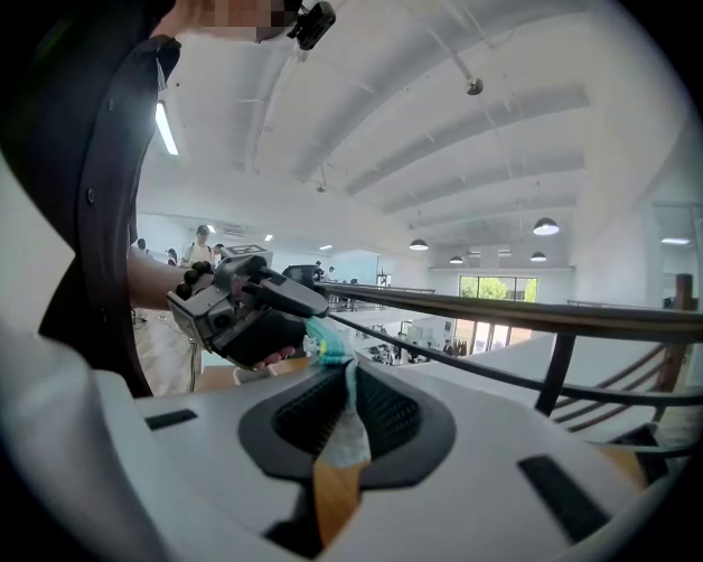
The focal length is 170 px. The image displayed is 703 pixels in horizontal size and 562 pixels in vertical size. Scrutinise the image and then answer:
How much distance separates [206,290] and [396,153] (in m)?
4.236

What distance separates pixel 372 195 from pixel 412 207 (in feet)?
4.335

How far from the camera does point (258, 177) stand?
3584 mm

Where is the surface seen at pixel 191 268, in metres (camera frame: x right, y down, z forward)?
(-0.212, -0.016, 0.174)

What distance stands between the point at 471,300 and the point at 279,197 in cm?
484.6

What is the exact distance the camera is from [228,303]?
0.160m

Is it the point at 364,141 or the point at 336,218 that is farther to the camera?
the point at 336,218

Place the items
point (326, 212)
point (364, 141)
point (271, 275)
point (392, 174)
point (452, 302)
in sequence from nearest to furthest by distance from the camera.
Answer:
point (271, 275) < point (452, 302) < point (364, 141) < point (392, 174) < point (326, 212)

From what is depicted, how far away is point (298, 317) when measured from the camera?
0.618 ft

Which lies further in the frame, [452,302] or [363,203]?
[363,203]

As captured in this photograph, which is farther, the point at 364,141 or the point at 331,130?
the point at 364,141

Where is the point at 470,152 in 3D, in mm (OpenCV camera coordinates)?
(2437, -2595, 2500)

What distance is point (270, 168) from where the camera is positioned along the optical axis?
3.430m

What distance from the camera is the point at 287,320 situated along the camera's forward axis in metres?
0.192

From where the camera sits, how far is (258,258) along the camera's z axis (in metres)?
0.207

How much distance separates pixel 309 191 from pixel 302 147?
1541 millimetres

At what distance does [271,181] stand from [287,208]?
83.6 cm

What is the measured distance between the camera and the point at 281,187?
3.977m

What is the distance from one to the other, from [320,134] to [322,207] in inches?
88.11

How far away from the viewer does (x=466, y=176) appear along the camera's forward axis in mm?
3278

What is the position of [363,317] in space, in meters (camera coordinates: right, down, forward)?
(0.437, 1.353, 6.175)

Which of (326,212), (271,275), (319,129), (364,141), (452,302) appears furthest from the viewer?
(326,212)

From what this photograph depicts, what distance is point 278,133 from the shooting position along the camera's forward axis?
93.69 inches
